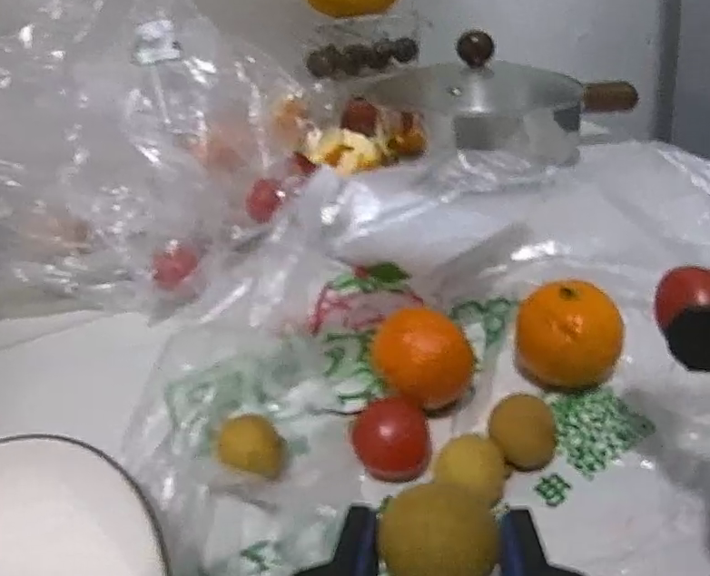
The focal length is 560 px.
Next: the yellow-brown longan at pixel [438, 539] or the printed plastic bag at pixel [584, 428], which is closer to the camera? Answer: the yellow-brown longan
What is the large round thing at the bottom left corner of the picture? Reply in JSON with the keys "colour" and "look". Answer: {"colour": "white", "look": "round, with a thin dark rim"}
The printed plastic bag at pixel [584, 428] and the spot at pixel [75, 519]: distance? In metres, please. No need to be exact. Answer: 0.20 m
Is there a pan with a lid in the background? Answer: Yes, a metal pan with a lid stands at the back.
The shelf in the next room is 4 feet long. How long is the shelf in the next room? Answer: The shelf in the next room is 4 feet long.
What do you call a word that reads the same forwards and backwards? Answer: A palindrome
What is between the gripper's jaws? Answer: A round yellow-brown fruit
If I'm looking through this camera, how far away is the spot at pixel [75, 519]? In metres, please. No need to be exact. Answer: 0.18 m
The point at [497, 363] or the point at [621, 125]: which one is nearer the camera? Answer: the point at [497, 363]
